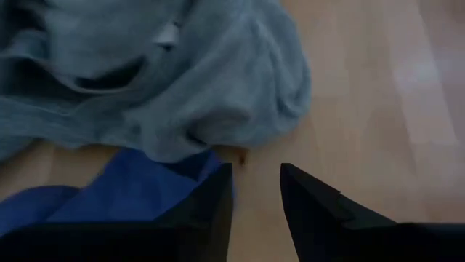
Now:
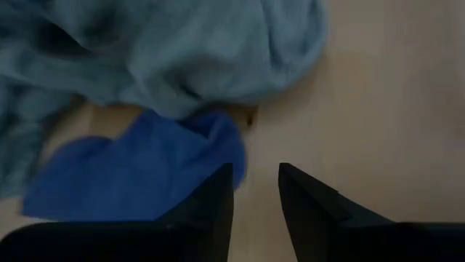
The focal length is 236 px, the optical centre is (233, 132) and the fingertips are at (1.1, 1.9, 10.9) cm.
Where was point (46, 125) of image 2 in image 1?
out of view
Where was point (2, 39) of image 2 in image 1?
out of view
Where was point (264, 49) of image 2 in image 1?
[272, 100]
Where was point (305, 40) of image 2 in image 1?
[298, 91]
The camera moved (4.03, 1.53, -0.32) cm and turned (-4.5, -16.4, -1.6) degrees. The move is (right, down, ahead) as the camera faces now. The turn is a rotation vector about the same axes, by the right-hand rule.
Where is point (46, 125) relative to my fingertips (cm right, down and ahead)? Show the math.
Same point in image 1: out of view, so can't triangulate
Depth by eye ≈ 17.6 cm
Right of the camera ≈ -14.1 cm
Down from the camera ≈ -0.5 cm
From the fingertips = (right, down, depth) - fingertips = (-14.1, -0.5, 17.6) - (1.1, 1.9, 10.9) = (-15.2, -2.4, 6.7) cm
Between the fingers? no
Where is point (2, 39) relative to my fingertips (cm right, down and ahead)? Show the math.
Same point in image 1: out of view, so can't triangulate
Depth by eye ≈ 15.2 cm
Right of the camera = (x - centre x) * depth / focal length = (2 - 233) * 15.2 / 236 = -14.9 cm
Down from the camera = (y - centre y) * depth / focal length = (39 - 132) * 15.2 / 236 = -6.0 cm
From the fingertips = (right, down, depth) - fingertips = (-14.9, -6.0, 15.2) - (1.1, 1.9, 10.9) = (-16.0, -7.9, 4.3) cm
Between the fingers? no
